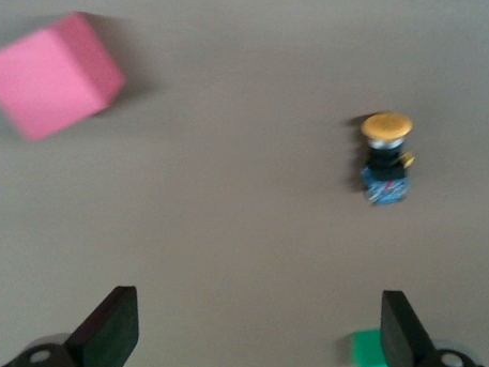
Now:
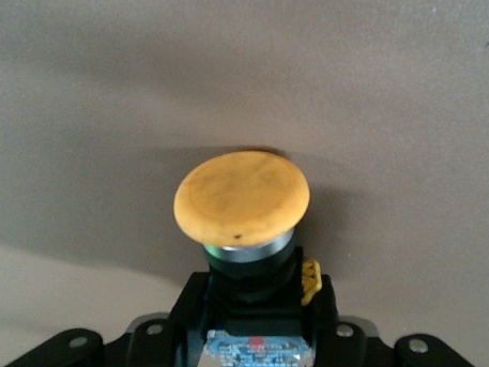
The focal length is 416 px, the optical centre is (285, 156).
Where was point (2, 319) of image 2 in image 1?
[264, 222]
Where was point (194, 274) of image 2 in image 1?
[351, 173]
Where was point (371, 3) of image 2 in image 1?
[405, 58]
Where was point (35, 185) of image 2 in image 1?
[290, 148]
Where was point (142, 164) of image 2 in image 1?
[332, 129]
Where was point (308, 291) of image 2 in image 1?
[401, 160]
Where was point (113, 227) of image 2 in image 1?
[319, 159]
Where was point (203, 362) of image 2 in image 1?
[353, 222]
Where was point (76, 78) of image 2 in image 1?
[311, 102]
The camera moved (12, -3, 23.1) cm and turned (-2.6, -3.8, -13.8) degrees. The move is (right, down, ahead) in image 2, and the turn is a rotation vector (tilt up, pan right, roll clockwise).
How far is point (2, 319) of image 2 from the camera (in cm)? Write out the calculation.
Match in image 1: (264, 222)
Lens distortion: small
Corrected for the turn = (264, 222) rotated by (2.6, 3.8, 13.8) degrees = (279, 199)
Disparity in x = 279 - 2 = 277 px
Pixels from centre = 279 - 285 = -6 px
Depth = (focal length * move right - pixels from centre * move ahead) / disparity = (416 * 12 - (-6) * 23.1) / 277 = (4992 - (-138.6)) / 277 = 5130.6 / 277 = 18.5 cm
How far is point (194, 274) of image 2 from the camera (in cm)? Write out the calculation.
Match in image 1: (351, 173)
Lens distortion: small
Corrected for the turn = (351, 173) rotated by (2.6, 3.8, 13.8) degrees = (375, 173)
Disparity in x = 375 - 194 = 181 px
Pixels from centre = 375 - 285 = 90 px
Depth = (focal length * move right - pixels from centre * move ahead) / disparity = (416 * 12 - 90 * 23.1) / 181 = (4992 - 2079) / 181 = 2913 / 181 = 16.1 cm
